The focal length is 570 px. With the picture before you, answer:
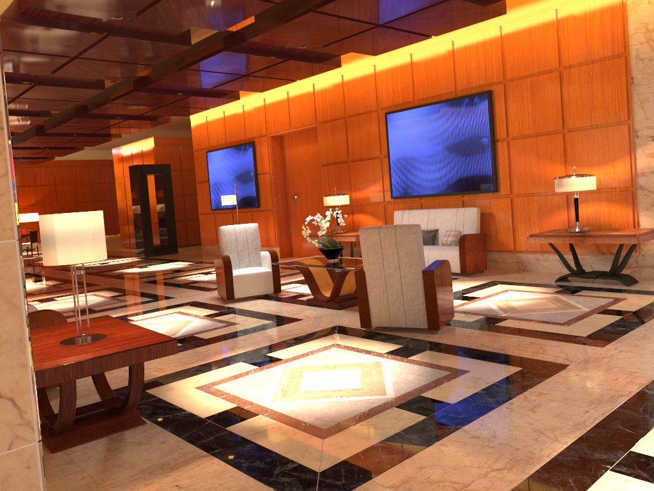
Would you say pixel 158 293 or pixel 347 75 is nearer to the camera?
pixel 158 293

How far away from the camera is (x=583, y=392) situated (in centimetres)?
330

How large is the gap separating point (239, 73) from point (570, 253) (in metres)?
5.53

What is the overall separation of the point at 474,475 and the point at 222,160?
1161 cm

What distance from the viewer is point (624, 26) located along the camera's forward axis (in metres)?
6.72

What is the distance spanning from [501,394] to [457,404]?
301 millimetres

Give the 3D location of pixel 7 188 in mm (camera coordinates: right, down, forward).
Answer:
(-916, -97, 1625)

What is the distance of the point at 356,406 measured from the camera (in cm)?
335

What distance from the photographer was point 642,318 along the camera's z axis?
489cm

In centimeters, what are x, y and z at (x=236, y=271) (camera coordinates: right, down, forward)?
(-117, 63, 735)

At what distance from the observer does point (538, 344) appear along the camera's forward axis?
14.3 ft

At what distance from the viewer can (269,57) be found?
26.3ft

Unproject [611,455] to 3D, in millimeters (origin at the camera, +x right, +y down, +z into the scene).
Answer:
(1274, 1041, 2534)

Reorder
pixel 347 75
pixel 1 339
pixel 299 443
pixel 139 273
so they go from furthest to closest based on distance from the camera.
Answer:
pixel 139 273, pixel 347 75, pixel 299 443, pixel 1 339

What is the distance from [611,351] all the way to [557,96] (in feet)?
14.2

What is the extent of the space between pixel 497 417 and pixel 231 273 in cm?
467

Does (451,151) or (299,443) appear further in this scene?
(451,151)

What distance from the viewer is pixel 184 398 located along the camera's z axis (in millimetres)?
3726

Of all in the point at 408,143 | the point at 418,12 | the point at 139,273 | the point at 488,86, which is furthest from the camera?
the point at 139,273

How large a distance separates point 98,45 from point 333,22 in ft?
9.39

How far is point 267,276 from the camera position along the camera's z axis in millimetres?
7364

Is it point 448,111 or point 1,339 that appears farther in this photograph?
point 448,111

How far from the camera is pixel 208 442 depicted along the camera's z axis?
3.00 m
